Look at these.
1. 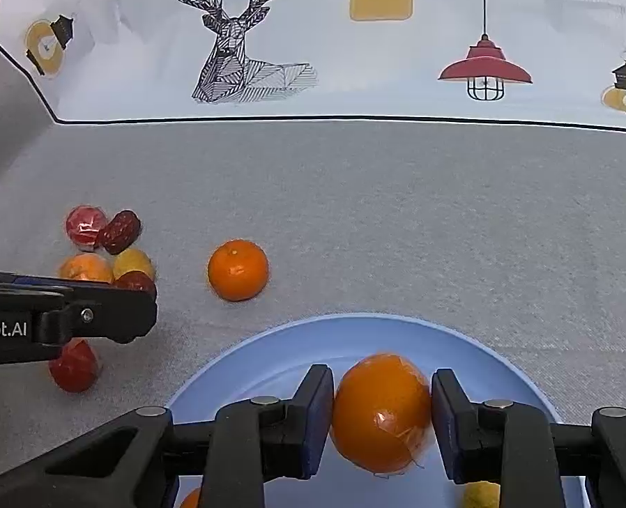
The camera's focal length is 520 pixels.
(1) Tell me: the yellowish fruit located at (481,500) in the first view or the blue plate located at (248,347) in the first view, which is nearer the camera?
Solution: Should be the yellowish fruit.
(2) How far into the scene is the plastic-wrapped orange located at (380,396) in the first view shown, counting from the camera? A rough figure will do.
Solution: The camera is 14 centimeters from the plastic-wrapped orange located at (380,396) in the first view shown.
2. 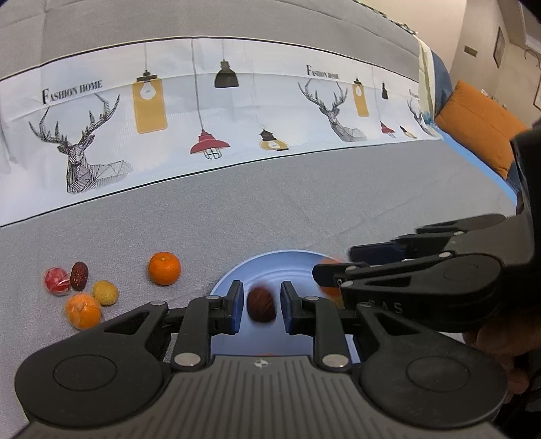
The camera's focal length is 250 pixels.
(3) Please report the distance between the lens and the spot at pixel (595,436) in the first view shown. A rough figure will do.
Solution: The depth is 8 centimeters.
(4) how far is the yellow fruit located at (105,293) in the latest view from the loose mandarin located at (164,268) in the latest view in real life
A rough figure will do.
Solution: My estimate is 7 centimeters.
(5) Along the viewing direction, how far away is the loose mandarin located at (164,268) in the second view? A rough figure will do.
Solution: It's about 25 centimeters away.
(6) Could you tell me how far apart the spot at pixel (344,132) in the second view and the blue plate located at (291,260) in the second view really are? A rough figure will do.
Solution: Straight line: 49 centimeters.
